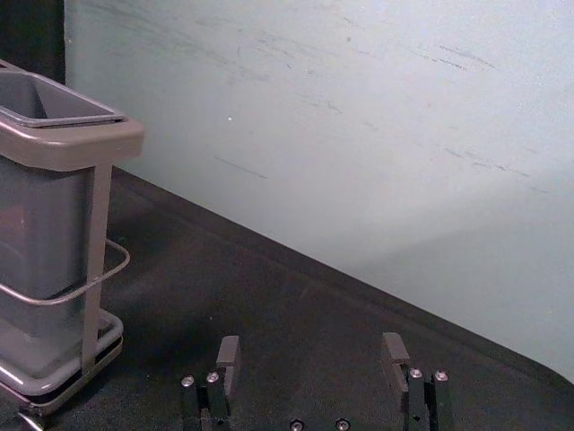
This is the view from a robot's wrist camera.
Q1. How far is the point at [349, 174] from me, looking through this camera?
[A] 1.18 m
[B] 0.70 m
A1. [B]

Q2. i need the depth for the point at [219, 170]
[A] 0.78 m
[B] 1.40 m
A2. [A]

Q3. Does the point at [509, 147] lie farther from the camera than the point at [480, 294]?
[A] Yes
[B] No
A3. [B]

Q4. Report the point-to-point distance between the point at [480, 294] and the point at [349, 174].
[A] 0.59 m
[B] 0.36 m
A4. [B]

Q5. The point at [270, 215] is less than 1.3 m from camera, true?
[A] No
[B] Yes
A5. [B]

